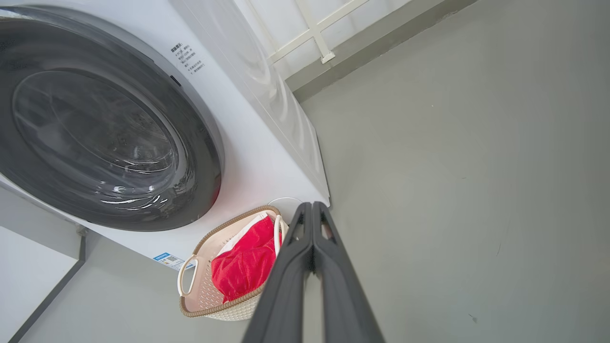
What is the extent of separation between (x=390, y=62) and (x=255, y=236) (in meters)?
0.95

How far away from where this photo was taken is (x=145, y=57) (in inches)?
13.52

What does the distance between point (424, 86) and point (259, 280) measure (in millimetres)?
808

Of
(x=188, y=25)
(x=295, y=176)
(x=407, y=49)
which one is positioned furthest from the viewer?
(x=407, y=49)

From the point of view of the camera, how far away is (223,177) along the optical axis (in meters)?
0.55

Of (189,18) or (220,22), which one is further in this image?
(220,22)

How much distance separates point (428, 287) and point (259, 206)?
419 mm

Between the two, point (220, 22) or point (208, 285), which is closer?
point (220, 22)

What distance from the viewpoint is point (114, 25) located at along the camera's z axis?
13.12 inches

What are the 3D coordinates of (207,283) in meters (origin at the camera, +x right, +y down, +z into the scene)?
(-0.261, 0.246, 0.624)

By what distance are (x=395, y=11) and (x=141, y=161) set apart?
4.501 ft

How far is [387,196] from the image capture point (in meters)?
0.60

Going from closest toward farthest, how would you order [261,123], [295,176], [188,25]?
[188,25], [261,123], [295,176]

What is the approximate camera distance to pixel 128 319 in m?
0.87

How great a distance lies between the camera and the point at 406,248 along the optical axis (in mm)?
493

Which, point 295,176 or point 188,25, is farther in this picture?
point 295,176

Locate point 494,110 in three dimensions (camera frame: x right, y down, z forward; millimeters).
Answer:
(487, -209, 588)

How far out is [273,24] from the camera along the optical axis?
1.16m

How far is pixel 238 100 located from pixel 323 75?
34.46 inches

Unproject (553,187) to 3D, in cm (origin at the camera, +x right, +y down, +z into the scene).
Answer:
(45.8, -0.8, 41.4)

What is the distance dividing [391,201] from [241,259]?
0.38 m

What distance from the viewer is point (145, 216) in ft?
1.92

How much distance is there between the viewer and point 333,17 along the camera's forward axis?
3.731 ft
